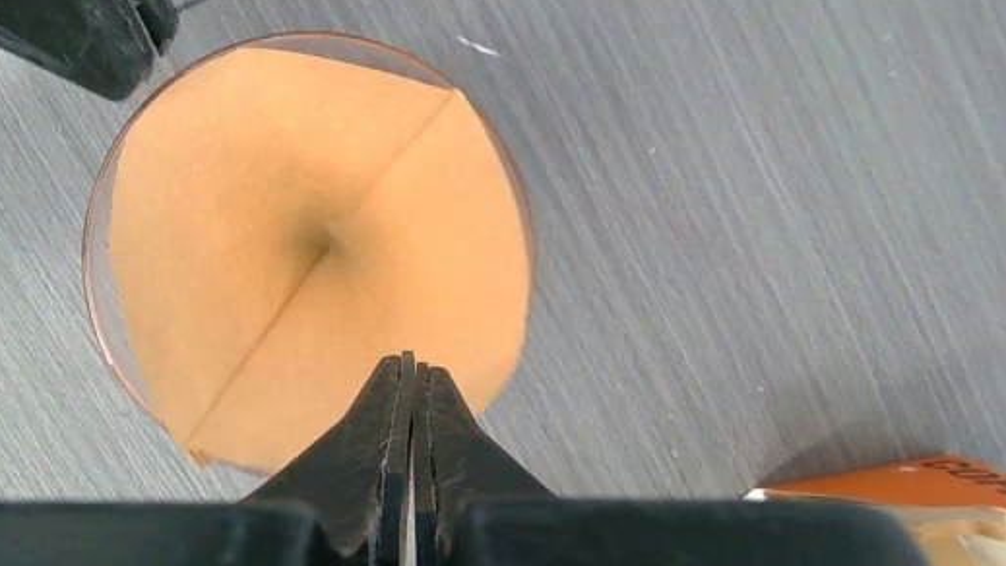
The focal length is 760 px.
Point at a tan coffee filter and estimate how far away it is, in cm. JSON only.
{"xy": [316, 220], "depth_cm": 24.6}
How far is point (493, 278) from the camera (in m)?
0.198
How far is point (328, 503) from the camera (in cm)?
7.9
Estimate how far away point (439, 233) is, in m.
0.212
